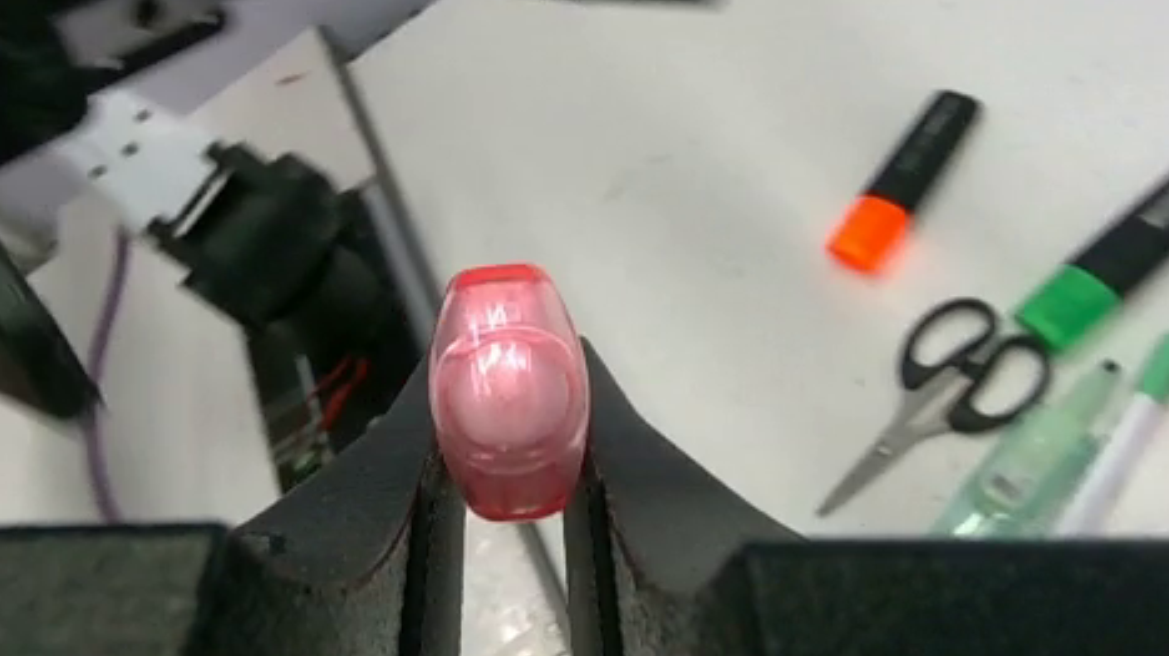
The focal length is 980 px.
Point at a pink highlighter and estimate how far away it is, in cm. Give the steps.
Location: (509, 392)
Edges: (509, 265), (509, 522)
Size in pixels = 522 − 265 = 257 px
Real size ≈ 3.0 cm
Distance = focal length × real size ÷ size in pixels = 980 × 3.0 ÷ 257 = 11.4 cm
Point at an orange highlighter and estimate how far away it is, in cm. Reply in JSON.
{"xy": [906, 180], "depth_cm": 46.5}
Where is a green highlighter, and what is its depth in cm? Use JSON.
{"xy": [1130, 250], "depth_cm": 40.1}
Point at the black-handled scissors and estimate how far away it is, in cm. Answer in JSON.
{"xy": [948, 385], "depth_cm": 41.7}
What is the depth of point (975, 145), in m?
0.474
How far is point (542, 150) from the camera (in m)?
0.607
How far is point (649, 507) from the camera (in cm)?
8.4
